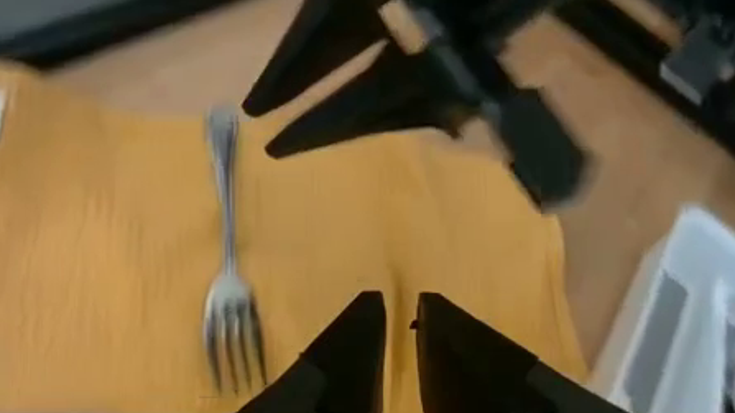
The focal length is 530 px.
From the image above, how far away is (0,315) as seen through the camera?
9.11 inches

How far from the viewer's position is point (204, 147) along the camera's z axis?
1.045 ft

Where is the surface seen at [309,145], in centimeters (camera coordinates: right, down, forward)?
(-2.4, -2.5, 22.3)

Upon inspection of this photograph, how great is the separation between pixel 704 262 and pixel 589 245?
0.084m

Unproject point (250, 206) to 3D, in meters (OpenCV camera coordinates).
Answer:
(-0.068, 0.000, 0.306)

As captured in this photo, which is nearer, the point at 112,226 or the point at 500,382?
the point at 500,382

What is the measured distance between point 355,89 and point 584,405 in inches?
6.54

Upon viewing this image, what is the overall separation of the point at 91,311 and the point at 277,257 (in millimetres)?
97

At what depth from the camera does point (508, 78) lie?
18.4cm

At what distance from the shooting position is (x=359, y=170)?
0.349 m

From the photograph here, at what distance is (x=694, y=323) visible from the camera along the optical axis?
38.2 centimetres

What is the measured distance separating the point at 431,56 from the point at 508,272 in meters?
0.194

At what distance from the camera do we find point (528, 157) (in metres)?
0.168

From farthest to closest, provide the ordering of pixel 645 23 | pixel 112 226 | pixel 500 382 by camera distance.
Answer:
1. pixel 645 23
2. pixel 112 226
3. pixel 500 382

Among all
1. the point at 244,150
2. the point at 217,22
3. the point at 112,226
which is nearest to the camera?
the point at 112,226

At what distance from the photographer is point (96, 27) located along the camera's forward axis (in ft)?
1.095

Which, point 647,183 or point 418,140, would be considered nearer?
point 418,140

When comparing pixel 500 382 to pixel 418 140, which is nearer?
pixel 500 382

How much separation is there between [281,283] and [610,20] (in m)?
0.497

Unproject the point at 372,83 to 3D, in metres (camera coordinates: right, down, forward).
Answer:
(0.001, -0.047, 0.207)

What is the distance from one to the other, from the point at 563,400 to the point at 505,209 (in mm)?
325

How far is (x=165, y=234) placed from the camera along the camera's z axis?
0.277 meters

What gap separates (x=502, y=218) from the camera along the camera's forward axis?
1.227 feet
